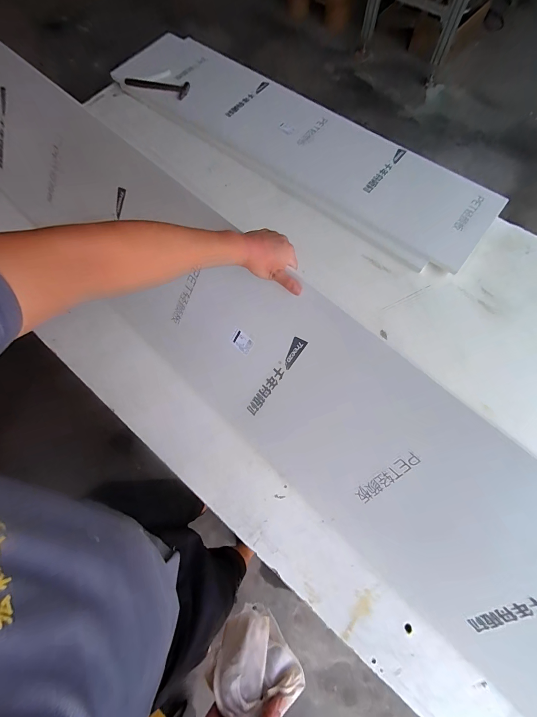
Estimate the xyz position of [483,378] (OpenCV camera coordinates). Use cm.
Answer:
(53.3, 4.8, 71.6)

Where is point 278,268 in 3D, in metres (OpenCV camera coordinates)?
(0.017, -0.157, 0.502)

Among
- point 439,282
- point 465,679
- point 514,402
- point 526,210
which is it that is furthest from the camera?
point 526,210

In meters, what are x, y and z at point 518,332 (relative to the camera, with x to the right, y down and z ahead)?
(0.654, -0.067, 0.755)

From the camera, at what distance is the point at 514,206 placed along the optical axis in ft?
5.824

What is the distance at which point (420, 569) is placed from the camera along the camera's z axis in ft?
1.961

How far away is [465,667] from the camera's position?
0.549m

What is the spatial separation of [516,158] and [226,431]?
242.8 cm

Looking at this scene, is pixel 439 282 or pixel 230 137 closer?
pixel 439 282

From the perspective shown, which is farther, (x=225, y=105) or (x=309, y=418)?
(x=225, y=105)

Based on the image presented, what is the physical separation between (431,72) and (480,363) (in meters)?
2.327

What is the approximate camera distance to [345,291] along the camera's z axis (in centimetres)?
82.1

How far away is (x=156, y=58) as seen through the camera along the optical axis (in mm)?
1051

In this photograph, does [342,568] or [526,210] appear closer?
[342,568]

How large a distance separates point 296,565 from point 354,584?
0.404 feet

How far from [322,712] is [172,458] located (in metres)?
1.344

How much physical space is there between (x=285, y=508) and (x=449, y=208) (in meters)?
0.920

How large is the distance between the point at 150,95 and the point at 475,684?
5.897 feet

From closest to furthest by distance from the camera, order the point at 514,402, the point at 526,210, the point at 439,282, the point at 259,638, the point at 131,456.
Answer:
1. the point at 259,638
2. the point at 514,402
3. the point at 439,282
4. the point at 131,456
5. the point at 526,210

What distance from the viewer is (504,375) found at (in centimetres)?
71.5

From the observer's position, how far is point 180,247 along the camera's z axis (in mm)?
398

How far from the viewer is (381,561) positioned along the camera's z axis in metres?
0.610

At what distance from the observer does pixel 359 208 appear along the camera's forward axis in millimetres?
860
